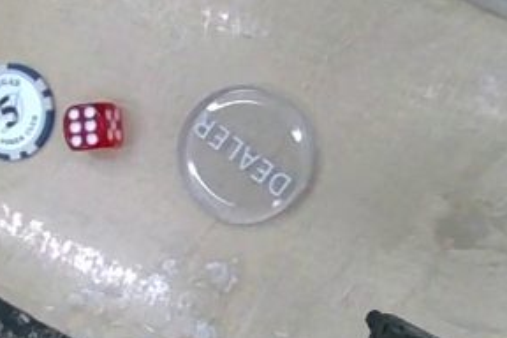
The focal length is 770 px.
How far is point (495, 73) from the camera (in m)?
0.250
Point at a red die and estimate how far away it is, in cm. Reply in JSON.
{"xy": [90, 118], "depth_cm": 28.7}
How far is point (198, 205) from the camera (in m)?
0.291
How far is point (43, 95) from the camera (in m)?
0.310
